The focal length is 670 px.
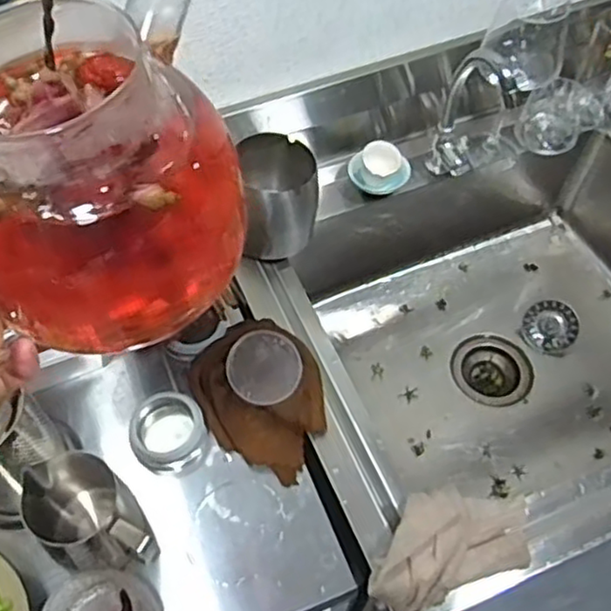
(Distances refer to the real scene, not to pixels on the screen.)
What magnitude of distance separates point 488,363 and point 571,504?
0.340 m

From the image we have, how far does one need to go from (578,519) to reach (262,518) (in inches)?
12.12

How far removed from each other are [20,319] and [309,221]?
55.6cm

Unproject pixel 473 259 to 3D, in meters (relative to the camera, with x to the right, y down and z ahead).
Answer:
(0.261, -0.072, 1.066)

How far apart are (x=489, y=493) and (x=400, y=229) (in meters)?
0.423

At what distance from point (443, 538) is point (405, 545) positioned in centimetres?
3.8

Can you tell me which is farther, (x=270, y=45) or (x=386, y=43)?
(x=386, y=43)

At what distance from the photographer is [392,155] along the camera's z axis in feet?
2.818

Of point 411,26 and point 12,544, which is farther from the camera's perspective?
point 411,26

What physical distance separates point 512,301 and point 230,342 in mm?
527

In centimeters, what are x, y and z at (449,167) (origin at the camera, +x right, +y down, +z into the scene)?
(18.3, -17.8, 87.5)

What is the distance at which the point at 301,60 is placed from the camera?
0.807 metres

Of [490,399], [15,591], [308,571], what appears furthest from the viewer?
[490,399]

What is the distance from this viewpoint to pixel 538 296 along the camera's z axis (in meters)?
1.065

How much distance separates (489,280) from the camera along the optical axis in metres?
1.063

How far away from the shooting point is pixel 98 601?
0.618 m

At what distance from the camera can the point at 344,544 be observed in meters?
0.654

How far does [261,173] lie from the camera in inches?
32.30

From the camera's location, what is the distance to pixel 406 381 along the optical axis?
3.140 feet

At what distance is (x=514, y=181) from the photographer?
1.107 metres

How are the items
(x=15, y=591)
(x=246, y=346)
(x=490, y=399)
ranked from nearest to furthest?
1. (x=15, y=591)
2. (x=246, y=346)
3. (x=490, y=399)

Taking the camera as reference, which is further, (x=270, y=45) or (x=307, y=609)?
(x=270, y=45)

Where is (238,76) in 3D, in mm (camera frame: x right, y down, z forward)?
(-79, -270, 787)
